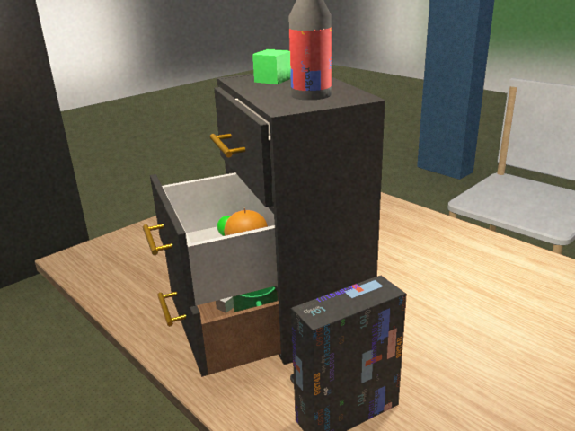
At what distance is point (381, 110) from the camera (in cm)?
84.6

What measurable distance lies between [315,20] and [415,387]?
615 mm

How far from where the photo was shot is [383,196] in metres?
1.618

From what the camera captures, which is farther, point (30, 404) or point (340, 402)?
point (30, 404)

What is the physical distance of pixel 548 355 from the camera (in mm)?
984

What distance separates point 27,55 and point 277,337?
185.5cm

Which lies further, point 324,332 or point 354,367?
point 354,367

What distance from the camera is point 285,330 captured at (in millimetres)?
953

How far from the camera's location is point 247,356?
970mm

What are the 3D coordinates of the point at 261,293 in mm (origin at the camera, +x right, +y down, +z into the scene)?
(-52, 157, 1111)

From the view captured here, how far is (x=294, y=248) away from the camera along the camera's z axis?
2.918 feet

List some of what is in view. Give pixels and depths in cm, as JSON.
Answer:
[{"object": "box", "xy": [348, 355], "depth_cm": 78.0}, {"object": "cube", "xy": [271, 66], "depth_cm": 95.6}]

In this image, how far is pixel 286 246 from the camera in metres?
0.882

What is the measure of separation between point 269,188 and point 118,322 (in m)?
0.490

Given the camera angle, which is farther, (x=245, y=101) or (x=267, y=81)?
(x=267, y=81)

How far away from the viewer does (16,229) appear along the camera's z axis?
2426mm

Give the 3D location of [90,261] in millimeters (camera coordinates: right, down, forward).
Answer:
(-481, 113, 1337)

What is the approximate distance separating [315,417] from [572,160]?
1.687m
